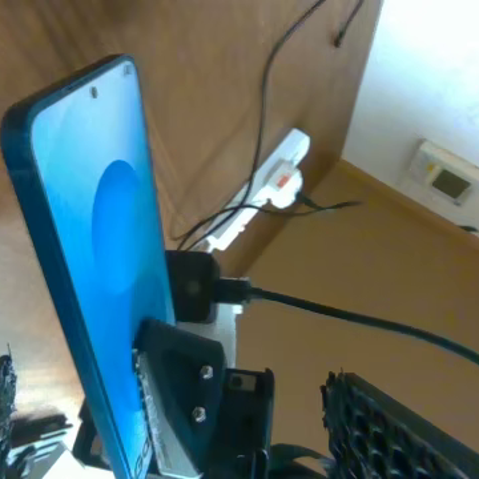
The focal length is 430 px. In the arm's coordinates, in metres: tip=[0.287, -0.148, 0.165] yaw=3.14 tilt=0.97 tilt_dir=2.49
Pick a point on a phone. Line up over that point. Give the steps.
Phone: pixel (72, 131)
Where the gripper would land: (43, 276)
Offset right in the picture ~ 0.028 m
Offset up in the picture ~ 0.021 m
Picture right, in the arm's axes = (cos(yaw), sin(yaw)) = (cos(3.14), sin(3.14)) = (-1.000, 0.002)
Picture up, in the arm's axes = (-sin(yaw), cos(yaw)) = (-0.002, -1.000)
Move = offset right * picture right + offset up * picture up = 0.028 * (-1.000, 0.002) + 0.021 * (-0.002, -1.000) = (-0.028, -0.021) m
Target = tip + move = (0.287, -0.148) + (-0.028, -0.021) = (0.259, -0.169) m
Distance to move = sqrt((-0.028)**2 + (-0.021)**2) = 0.035 m
Lined up before moving (within 0.02 m)? 0.035 >= 0.02, so no
